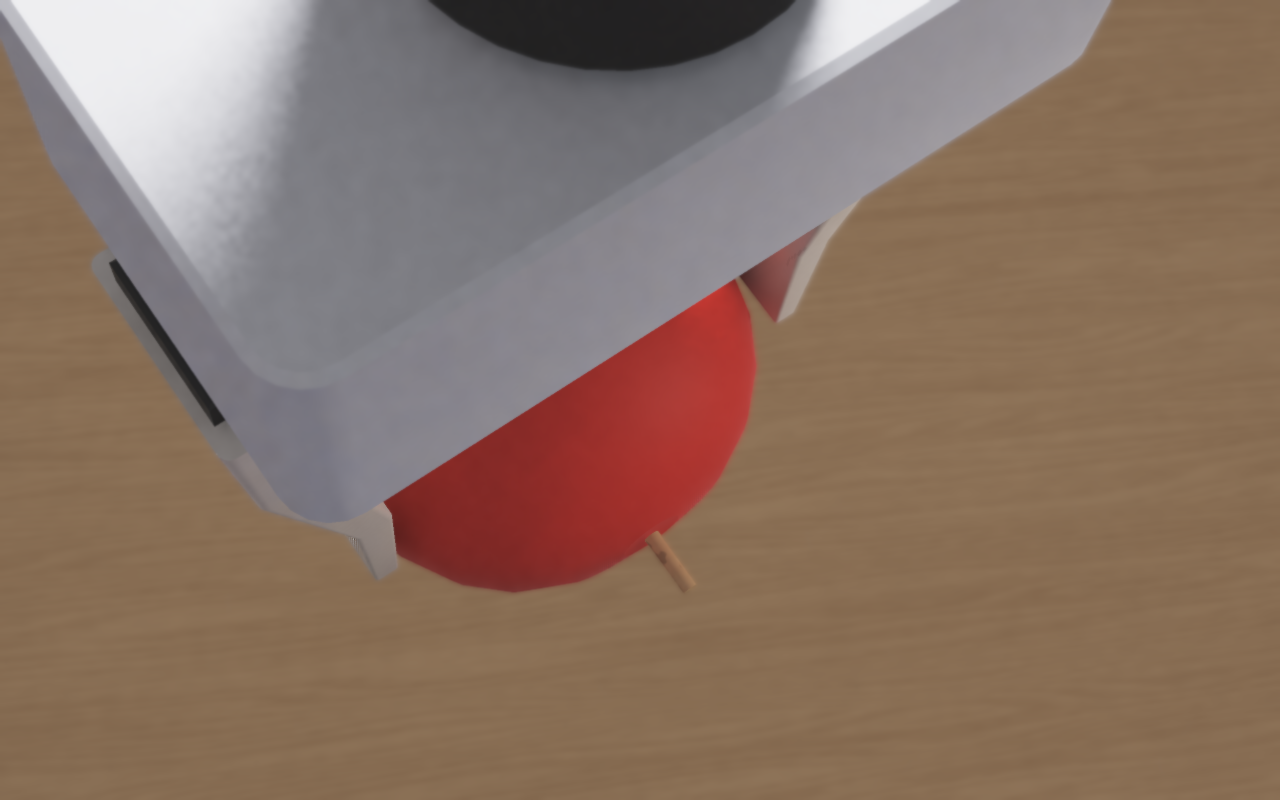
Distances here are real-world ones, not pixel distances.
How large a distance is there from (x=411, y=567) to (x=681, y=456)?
53.60 inches

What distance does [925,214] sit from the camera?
1.906 m

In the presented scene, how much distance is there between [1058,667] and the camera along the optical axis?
1684 millimetres

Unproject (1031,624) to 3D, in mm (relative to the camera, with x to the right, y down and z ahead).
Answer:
(308, 177, 1701)

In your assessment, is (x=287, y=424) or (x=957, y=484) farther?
(x=957, y=484)

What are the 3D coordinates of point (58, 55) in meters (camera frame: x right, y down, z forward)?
(-0.051, -0.030, 0.190)

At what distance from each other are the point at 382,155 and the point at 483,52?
1.4cm

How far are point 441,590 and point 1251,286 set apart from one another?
0.778 meters

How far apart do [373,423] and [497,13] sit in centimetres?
3.9

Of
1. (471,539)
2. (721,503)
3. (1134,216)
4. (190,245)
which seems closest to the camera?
(190,245)

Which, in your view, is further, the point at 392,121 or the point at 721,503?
the point at 721,503

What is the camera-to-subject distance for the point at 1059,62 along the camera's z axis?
240 millimetres

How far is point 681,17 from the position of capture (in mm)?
183

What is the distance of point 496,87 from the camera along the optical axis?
0.193 meters

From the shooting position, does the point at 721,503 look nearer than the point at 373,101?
No

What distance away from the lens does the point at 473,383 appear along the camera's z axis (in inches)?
8.13

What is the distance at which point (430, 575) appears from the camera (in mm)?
1657

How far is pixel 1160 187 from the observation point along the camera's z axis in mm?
1957

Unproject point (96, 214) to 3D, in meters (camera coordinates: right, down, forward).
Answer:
(-0.055, -0.019, 0.220)

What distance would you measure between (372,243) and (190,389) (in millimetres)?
50

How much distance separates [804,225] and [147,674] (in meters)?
1.423

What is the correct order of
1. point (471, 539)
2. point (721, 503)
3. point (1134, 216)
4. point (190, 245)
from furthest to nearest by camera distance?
point (1134, 216)
point (721, 503)
point (471, 539)
point (190, 245)

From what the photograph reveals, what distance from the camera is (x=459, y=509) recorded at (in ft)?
1.015
